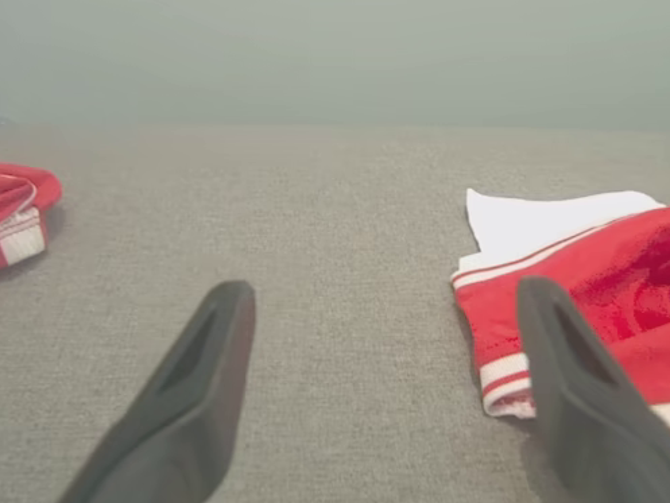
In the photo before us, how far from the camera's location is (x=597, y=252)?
11.23 inches

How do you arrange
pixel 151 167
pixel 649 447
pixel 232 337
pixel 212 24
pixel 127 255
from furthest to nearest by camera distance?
pixel 212 24 → pixel 151 167 → pixel 127 255 → pixel 232 337 → pixel 649 447

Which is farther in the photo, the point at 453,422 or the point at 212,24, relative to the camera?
the point at 212,24

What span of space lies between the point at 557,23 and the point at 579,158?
0.40 meters

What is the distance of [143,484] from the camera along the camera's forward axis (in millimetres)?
71

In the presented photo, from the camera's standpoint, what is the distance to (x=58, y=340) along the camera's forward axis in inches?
11.47

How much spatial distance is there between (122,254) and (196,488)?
11.04 inches

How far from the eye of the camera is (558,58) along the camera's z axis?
80.8 cm

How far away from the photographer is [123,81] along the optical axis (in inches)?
32.55

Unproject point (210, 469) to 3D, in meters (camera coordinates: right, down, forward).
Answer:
(-0.015, 0.027, 0.083)

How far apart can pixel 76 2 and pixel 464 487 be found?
2.426ft

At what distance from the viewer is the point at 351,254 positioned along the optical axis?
34.5 cm

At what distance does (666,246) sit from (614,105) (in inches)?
24.46

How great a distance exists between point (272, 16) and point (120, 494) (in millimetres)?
776

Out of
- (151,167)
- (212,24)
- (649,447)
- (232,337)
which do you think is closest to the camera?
(649,447)

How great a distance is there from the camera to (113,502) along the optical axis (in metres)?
0.07

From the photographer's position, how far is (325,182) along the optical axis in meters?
0.42

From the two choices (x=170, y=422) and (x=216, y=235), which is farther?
(x=216, y=235)

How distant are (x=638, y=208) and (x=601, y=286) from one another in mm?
98

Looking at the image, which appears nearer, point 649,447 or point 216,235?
point 649,447

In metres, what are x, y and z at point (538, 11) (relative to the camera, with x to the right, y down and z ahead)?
(0.245, -0.289, 0.777)

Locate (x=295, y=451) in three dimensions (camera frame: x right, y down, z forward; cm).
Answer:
(-1.4, 7.3, 24.5)

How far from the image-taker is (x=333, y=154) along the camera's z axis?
0.47 meters
